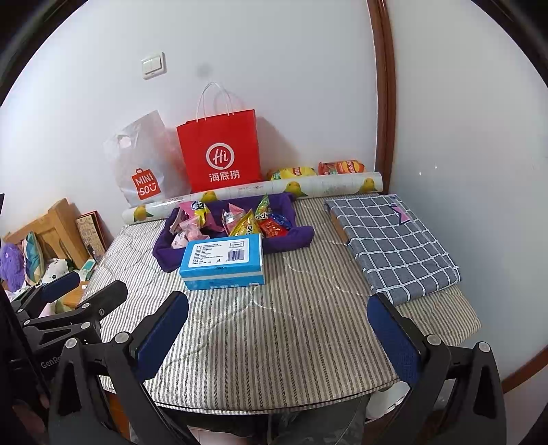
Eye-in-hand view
### Does the surface at 280,198 appear deeper in the image than the striped tabletop located at 274,335? (Y/N)
Y

### Does the surface at 265,271 appear deeper in the image than the surface at 295,105? (Y/N)
N

### Does the surface at 292,92 appear deeper in the image than the surface at 195,378? (Y/N)
Y

